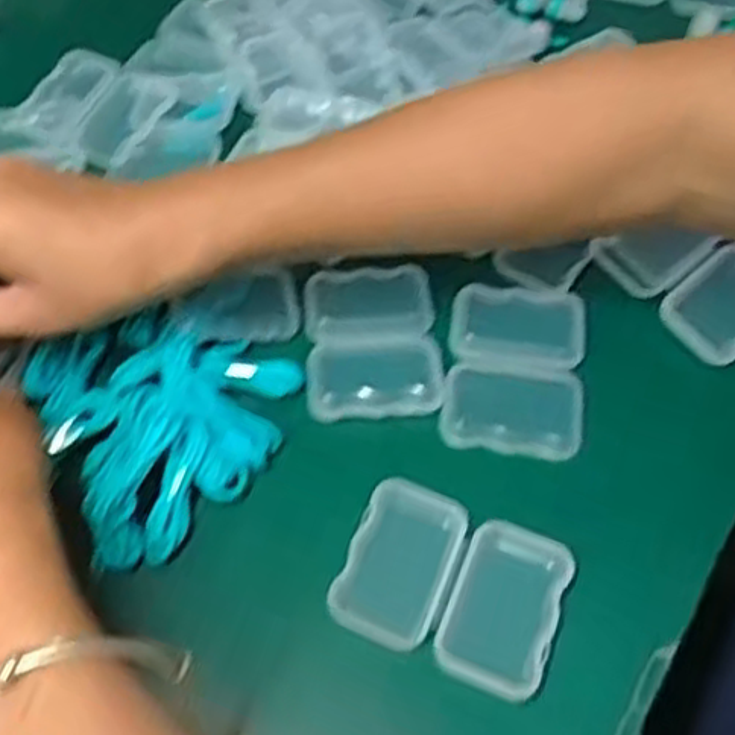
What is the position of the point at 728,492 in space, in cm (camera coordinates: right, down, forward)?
(13.7, 4.6, 38.2)

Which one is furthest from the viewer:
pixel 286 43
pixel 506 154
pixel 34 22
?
pixel 34 22

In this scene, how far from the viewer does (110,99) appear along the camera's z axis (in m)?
0.484

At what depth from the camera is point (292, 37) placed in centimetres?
50.0

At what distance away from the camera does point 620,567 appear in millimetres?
380

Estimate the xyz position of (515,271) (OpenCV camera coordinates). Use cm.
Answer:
(6.6, -4.4, 42.8)

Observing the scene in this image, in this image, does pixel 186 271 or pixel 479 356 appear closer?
pixel 186 271

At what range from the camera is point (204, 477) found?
37.4 cm

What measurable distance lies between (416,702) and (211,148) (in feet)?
0.879

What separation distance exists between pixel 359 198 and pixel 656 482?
0.527 feet

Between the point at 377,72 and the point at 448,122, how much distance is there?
170 mm

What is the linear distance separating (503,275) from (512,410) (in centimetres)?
6.8

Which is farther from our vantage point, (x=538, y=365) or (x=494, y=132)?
(x=538, y=365)

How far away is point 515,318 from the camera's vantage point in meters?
0.417

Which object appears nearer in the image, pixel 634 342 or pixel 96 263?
pixel 96 263

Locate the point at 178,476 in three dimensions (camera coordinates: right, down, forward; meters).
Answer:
(-0.072, 0.040, 0.371)

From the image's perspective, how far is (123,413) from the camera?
38.8cm

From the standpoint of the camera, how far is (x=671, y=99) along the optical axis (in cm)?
32.8

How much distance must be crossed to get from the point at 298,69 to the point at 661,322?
9.09 inches

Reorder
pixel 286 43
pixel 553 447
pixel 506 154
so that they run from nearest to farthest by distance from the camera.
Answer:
pixel 506 154, pixel 553 447, pixel 286 43

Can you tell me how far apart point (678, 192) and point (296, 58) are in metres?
0.239

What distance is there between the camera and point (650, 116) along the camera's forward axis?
329 mm

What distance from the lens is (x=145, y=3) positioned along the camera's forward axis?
599 mm
